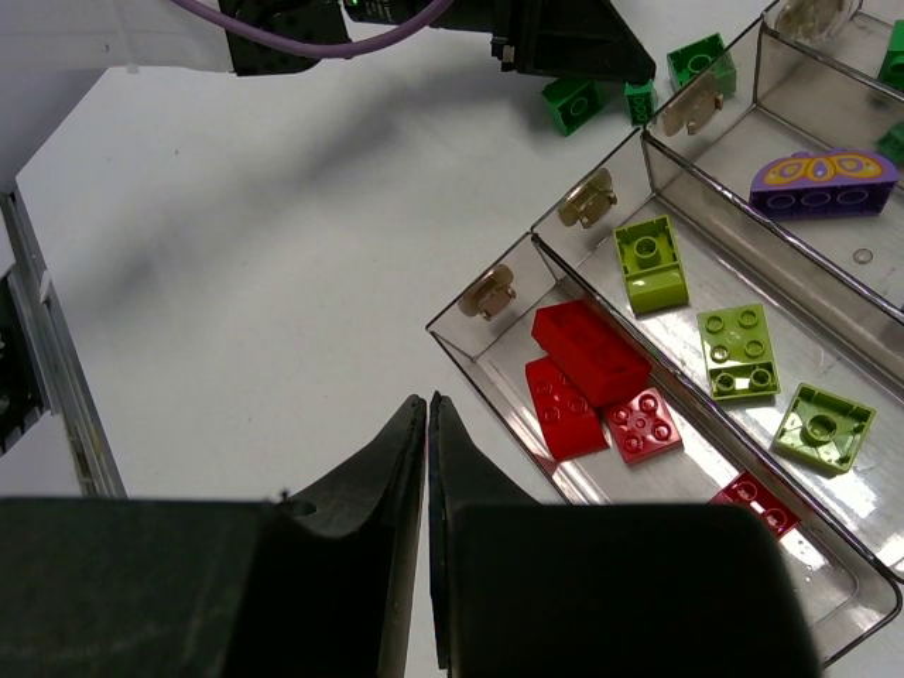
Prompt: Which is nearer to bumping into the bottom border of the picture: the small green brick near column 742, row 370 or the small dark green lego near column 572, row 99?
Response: The small green brick

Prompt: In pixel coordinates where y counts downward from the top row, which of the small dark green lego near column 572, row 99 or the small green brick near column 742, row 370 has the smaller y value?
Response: The small dark green lego

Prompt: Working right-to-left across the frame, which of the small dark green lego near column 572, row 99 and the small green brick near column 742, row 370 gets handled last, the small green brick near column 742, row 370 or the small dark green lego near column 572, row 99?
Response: The small dark green lego

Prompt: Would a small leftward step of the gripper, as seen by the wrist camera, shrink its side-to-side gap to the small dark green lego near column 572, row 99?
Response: No

